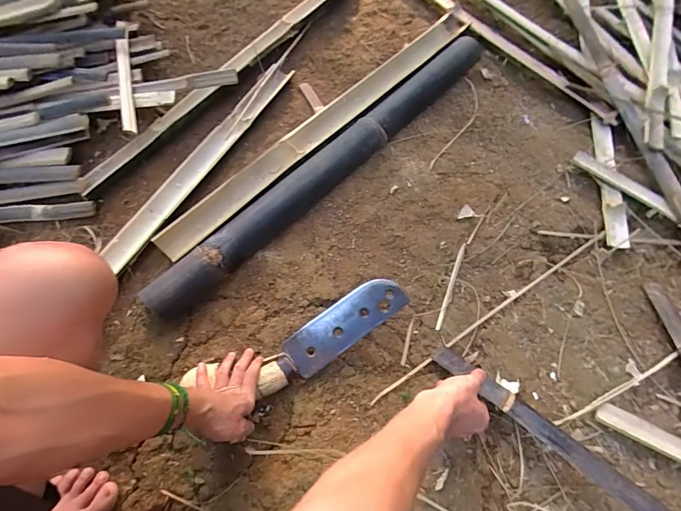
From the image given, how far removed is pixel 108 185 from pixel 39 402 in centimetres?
58.9

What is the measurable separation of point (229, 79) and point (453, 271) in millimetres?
568

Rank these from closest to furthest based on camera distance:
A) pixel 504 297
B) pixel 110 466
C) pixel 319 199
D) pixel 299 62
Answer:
1. pixel 110 466
2. pixel 504 297
3. pixel 319 199
4. pixel 299 62

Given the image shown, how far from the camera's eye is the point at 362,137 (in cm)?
77.3

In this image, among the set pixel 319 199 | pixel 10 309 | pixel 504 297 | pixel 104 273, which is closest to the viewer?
pixel 10 309

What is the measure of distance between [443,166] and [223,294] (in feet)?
1.642

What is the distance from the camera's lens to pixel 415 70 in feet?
2.834

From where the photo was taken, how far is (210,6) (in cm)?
98.0

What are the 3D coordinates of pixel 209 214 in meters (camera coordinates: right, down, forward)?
(-0.252, -0.078, 0.743)

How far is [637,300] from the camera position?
679 mm

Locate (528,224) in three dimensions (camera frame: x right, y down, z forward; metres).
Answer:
(0.362, -0.060, 0.742)

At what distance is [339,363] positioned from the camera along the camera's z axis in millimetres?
625

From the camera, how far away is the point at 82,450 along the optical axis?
31.4 cm

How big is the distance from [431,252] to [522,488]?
38.7 centimetres

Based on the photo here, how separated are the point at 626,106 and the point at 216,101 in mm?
877

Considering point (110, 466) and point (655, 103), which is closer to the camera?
point (110, 466)

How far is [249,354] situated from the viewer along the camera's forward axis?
0.620 m

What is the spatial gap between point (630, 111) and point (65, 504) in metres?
1.211

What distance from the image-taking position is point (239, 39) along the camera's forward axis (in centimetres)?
94.9

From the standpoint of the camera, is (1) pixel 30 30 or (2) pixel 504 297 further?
(1) pixel 30 30

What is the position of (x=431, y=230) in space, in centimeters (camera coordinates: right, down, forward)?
(17.4, -4.7, 73.4)

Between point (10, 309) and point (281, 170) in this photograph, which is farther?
point (281, 170)

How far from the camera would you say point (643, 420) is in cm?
58.7
